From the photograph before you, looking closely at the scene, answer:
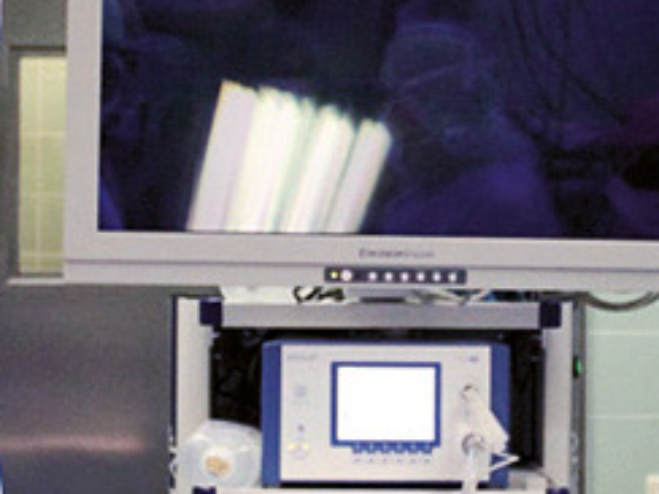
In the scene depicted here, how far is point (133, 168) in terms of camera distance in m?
2.14

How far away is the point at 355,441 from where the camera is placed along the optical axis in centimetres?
214

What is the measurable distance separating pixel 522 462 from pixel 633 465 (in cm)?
123

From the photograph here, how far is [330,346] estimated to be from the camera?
2163mm

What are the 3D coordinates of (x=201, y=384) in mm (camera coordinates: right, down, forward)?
(-171, 185, 2255)

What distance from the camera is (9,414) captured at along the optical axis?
3.71 meters

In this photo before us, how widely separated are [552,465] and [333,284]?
1.27 feet

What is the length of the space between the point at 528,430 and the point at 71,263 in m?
0.68

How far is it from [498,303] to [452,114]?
260 millimetres

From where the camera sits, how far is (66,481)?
369cm

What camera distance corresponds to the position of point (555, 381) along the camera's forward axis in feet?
7.34

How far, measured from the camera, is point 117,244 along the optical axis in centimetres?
213

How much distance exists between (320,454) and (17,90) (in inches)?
73.5

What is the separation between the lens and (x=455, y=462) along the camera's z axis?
214 centimetres

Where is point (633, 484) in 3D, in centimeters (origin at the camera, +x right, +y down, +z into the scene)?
(64, 50, 349)

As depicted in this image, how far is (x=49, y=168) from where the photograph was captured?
12.3 feet

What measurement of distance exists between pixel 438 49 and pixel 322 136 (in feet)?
0.60

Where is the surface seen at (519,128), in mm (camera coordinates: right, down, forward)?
(244, -152, 2141)
